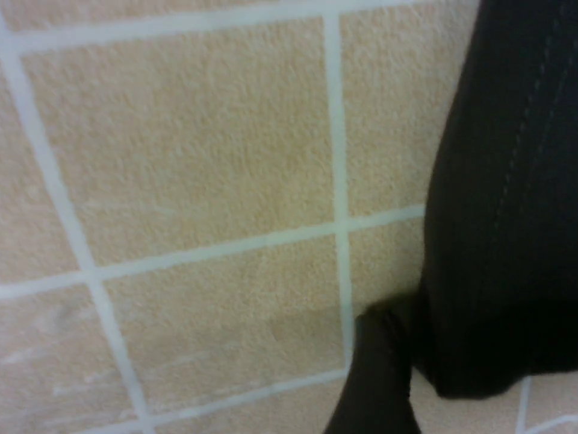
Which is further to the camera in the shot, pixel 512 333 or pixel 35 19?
pixel 512 333

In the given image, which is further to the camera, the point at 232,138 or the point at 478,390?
the point at 478,390

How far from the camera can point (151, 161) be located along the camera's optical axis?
0.093 metres

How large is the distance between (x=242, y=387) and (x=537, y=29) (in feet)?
0.311

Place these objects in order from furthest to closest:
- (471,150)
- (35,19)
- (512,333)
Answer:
1. (512,333)
2. (471,150)
3. (35,19)

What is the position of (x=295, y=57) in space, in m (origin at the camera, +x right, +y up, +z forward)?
(0.001, 0.026, 0.091)

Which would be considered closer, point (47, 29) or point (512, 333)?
point (47, 29)

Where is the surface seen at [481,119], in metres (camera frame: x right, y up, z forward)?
(0.035, 0.018, 0.099)

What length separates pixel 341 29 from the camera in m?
0.090

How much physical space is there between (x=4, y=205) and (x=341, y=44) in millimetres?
62

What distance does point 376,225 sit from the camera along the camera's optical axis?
0.112m

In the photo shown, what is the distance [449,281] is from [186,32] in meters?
0.071

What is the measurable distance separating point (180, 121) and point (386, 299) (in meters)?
0.062

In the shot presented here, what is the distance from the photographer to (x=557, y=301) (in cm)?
12.3

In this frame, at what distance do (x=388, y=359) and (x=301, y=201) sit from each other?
33 mm

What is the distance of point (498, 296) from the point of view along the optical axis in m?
0.117

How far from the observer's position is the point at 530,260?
0.375ft

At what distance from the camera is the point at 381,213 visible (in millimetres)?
111

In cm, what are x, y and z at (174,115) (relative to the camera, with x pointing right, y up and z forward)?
(-1.9, 1.7, 9.0)

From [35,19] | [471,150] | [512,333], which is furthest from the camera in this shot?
[512,333]

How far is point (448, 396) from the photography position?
0.429ft

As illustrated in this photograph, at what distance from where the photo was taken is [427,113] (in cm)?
10.2
